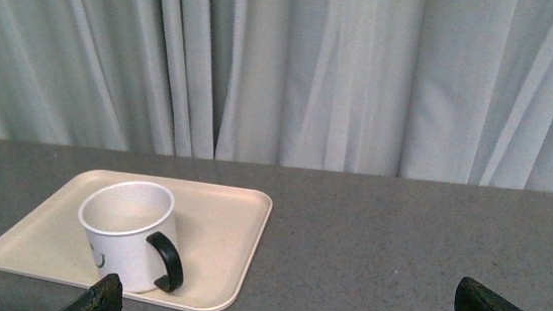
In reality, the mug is 82 millimetres wide.
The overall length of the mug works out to 119 millimetres.
